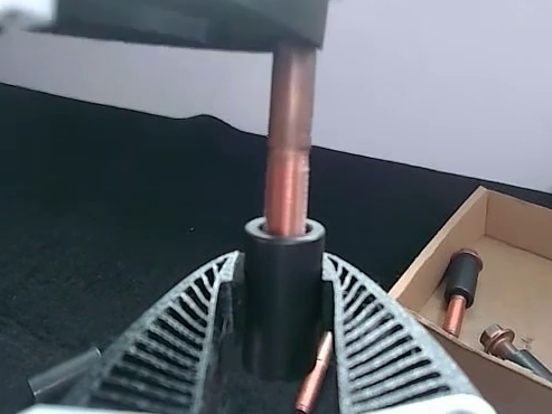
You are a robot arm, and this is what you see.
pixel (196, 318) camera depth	10.7 cm
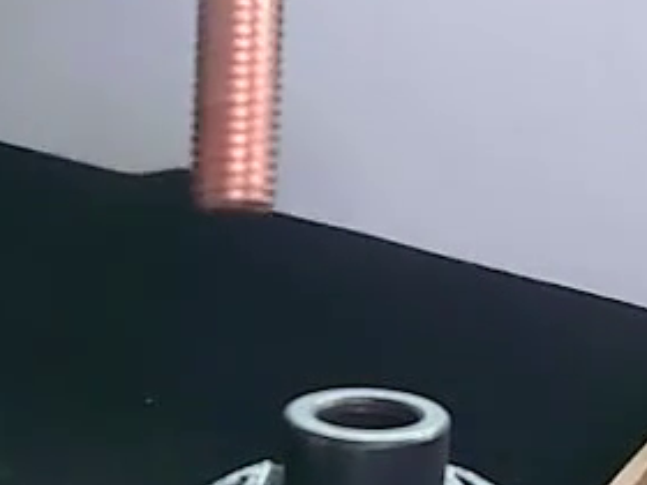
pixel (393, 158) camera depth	52.5 cm
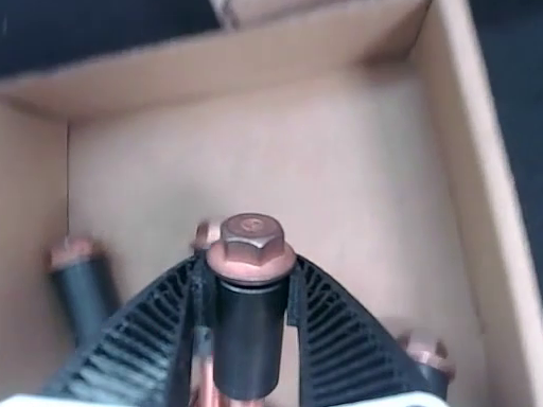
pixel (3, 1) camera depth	21.5 cm
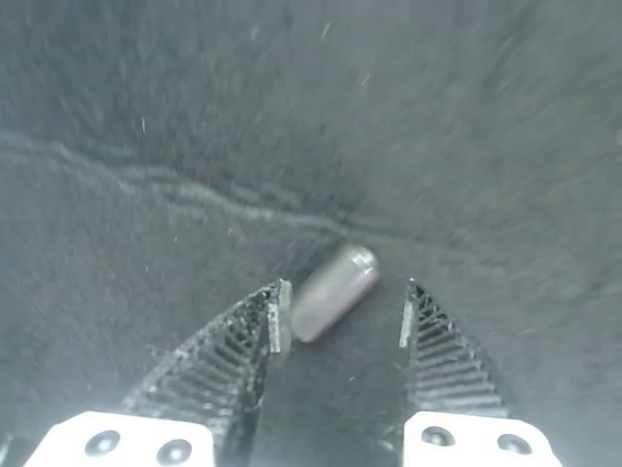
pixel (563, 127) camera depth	13.2 cm
